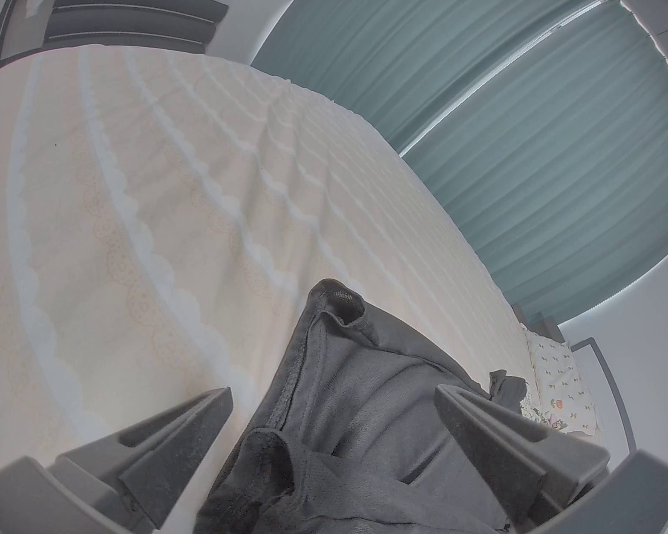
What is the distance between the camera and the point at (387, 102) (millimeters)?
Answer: 1290 mm
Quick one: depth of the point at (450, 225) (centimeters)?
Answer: 96.5 cm
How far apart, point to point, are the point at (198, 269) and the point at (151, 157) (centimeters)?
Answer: 12.3 cm
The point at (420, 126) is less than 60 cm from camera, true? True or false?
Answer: false
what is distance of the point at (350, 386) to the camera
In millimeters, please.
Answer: 152 mm
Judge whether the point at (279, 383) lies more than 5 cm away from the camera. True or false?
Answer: true
